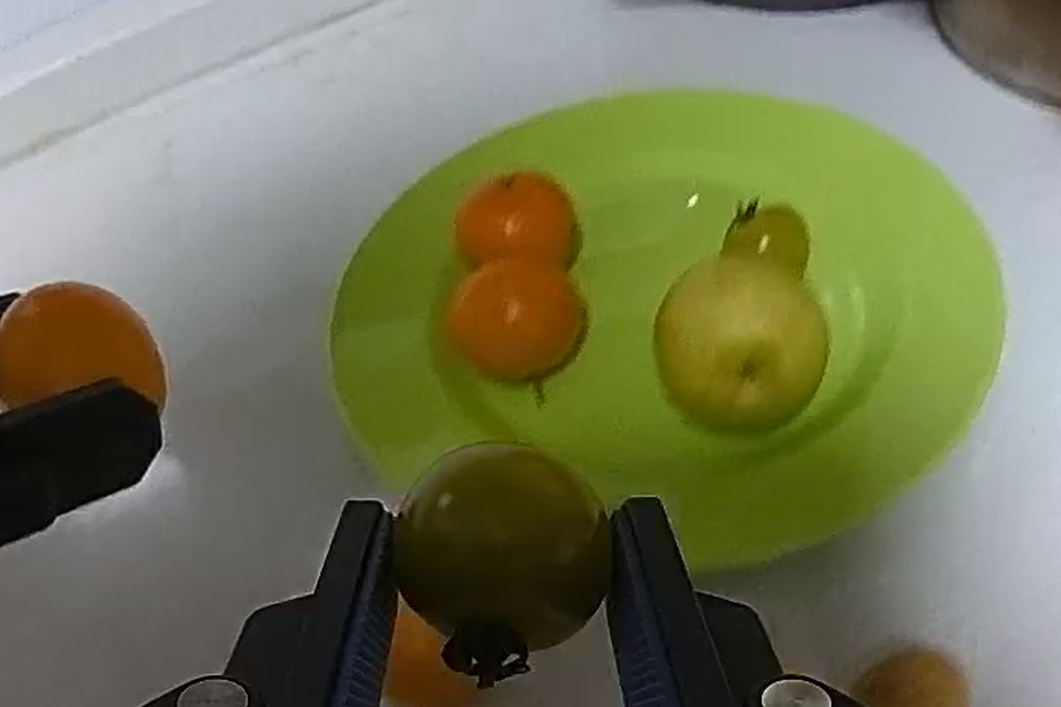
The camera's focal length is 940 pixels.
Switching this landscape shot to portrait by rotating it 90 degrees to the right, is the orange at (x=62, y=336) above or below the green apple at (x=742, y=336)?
Above

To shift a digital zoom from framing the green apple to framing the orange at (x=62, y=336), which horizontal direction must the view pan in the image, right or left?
Left

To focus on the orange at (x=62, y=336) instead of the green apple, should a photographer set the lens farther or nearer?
Nearer

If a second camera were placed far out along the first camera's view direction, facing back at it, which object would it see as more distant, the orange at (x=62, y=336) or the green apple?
The orange

